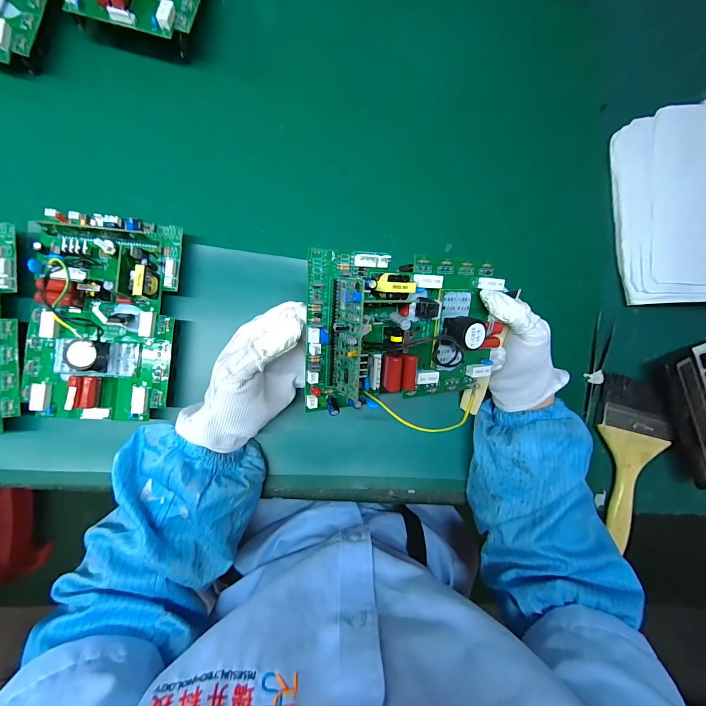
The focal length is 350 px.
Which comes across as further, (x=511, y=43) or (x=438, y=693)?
(x=511, y=43)

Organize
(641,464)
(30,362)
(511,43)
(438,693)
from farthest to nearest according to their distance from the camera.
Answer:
(511,43), (641,464), (30,362), (438,693)

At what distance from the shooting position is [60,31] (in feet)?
1.107

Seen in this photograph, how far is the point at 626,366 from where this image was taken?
0.407 meters

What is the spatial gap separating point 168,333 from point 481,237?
43.6 cm

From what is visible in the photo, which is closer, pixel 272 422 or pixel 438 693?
pixel 438 693

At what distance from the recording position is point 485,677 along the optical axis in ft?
0.700

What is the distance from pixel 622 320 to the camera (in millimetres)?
412

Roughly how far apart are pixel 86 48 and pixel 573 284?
1.950ft

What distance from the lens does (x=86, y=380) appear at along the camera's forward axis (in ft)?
0.951

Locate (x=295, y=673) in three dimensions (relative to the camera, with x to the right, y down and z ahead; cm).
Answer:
(-3.6, 20.3, 22.2)

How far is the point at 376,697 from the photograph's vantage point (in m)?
0.188

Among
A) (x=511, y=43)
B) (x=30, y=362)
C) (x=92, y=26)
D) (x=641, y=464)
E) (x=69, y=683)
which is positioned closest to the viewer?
(x=69, y=683)

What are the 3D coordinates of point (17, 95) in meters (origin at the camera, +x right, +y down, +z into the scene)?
(-0.329, -0.252, 0.342)

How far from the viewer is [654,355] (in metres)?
0.420

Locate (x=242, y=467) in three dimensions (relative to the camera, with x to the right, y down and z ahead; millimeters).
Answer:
(-98, 102, 312)

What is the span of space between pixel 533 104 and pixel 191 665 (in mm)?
653

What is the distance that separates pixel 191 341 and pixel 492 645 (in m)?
0.350

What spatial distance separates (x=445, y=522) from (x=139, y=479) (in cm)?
39.1

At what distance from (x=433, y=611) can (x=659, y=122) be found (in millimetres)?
571

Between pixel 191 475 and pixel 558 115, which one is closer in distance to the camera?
pixel 191 475

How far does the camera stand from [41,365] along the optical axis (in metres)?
0.303

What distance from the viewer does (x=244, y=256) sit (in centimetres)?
34.5
